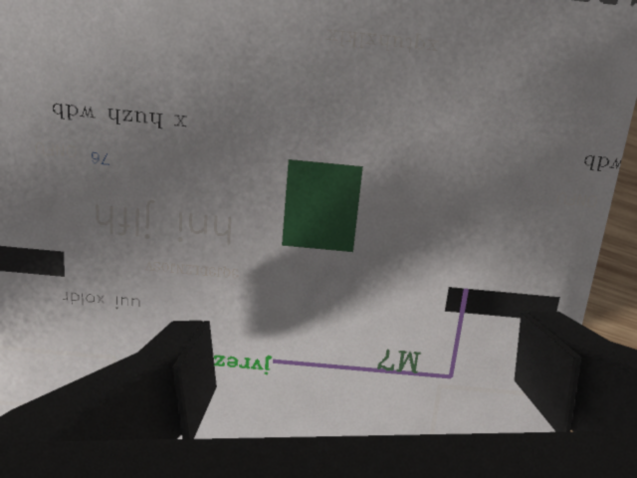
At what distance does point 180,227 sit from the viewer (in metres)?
0.117

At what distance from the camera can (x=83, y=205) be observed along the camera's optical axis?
0.116 meters

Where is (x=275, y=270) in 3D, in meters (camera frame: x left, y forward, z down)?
(0.014, 0.120, 0.010)

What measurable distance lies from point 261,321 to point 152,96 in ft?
0.247

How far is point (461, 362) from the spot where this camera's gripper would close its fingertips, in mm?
40

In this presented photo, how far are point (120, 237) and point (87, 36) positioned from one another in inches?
2.27

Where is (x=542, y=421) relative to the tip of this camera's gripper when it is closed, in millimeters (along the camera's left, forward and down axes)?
(-64, 22, 31)

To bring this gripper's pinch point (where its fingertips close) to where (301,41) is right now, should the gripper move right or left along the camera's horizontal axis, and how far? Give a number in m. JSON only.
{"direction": "left", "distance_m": 0.018}

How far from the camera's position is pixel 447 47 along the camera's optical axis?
0.352 feet

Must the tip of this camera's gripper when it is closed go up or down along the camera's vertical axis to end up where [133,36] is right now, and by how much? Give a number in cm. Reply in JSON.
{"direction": "up", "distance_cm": 8.8}

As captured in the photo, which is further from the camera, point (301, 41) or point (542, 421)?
point (542, 421)

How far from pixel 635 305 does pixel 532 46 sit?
8.7cm

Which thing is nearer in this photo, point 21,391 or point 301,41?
point 301,41

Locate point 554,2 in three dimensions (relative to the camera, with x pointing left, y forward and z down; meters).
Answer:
(-0.065, 0.105, -0.065)

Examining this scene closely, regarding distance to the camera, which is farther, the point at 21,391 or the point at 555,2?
the point at 21,391

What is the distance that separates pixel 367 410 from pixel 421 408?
0.060 feet

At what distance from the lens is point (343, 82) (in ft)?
0.358

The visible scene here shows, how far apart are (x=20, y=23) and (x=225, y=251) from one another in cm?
8.5

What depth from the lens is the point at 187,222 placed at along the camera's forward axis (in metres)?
0.117

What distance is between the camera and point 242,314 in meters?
0.123

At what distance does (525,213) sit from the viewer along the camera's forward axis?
0.116 m

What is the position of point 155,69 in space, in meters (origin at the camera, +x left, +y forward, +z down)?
(0.047, 0.109, -0.048)

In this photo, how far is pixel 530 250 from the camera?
118mm

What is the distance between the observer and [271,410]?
12.9cm

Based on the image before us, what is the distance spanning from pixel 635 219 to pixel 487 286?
0.049m
